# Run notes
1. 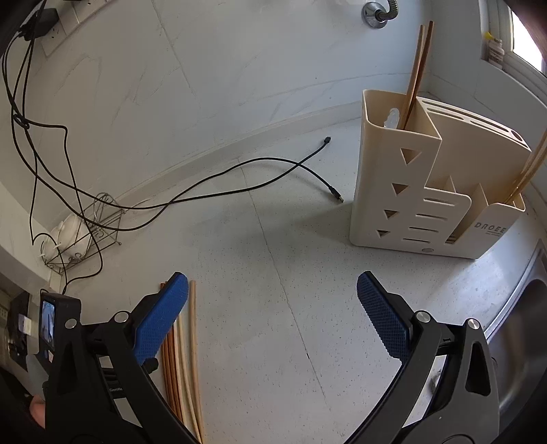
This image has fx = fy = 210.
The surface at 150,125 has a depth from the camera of 0.31 m.
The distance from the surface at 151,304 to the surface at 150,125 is 0.35 m.
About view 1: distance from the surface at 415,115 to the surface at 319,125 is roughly 0.28 m
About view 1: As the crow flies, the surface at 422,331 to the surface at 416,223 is 0.15 m.
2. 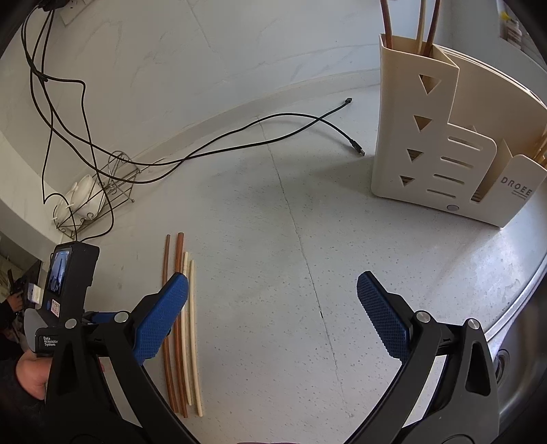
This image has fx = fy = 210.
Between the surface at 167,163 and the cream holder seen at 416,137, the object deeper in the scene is the surface at 167,163.
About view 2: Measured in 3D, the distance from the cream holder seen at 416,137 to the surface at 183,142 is 0.41 m.
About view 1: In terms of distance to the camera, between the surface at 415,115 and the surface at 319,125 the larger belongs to the surface at 319,125.
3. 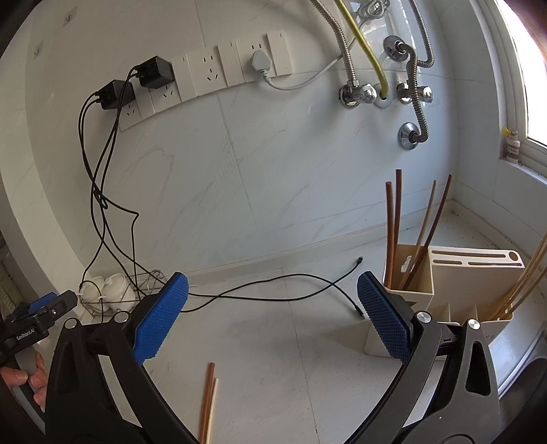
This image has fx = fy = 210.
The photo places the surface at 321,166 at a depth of 0.40 m.
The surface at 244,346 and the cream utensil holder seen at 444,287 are 0.33 m apart.
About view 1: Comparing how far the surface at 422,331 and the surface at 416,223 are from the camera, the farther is the surface at 416,223.
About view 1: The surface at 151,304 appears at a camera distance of 0.08 m.
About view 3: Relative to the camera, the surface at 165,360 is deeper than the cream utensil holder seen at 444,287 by 0.13 m.
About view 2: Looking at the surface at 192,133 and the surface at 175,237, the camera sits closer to the surface at 175,237.
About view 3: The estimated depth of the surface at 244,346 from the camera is 0.32 m.
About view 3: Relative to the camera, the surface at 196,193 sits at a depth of 0.40 m.
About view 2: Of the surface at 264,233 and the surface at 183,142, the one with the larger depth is the surface at 183,142.
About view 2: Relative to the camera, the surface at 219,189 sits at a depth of 0.31 m.
